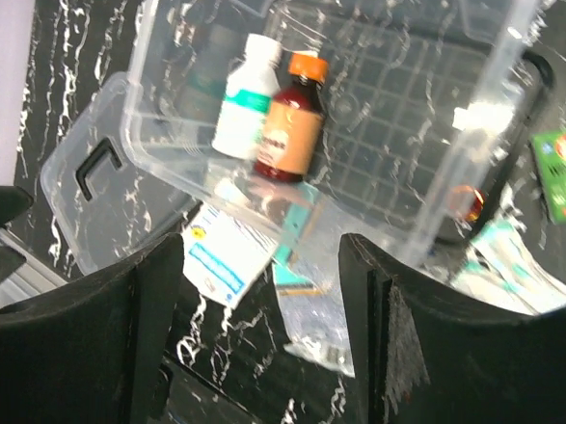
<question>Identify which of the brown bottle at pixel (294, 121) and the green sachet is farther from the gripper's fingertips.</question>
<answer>green sachet</answer>
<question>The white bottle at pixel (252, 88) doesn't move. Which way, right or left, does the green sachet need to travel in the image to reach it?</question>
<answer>left</answer>
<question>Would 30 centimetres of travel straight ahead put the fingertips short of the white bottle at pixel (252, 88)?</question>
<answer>No.</answer>
